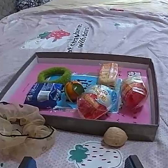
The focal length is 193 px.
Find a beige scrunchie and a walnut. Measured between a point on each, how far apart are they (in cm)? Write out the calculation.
Beige scrunchie: at (17, 128), depth ~ 28.3 cm
Walnut: at (115, 136), depth ~ 27.2 cm
Difference in the image plane ~ 14.7 cm
Depth difference = 28.3 - 27.2 = 1.1 cm
Total distance = sqrt(difference in the image plane**2 + depth difference**2) = sqrt(14.7**2 + 1.1**2) = 14.7 cm
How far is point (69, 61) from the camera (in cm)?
48.0
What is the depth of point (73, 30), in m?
0.66
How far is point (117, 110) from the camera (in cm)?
34.5
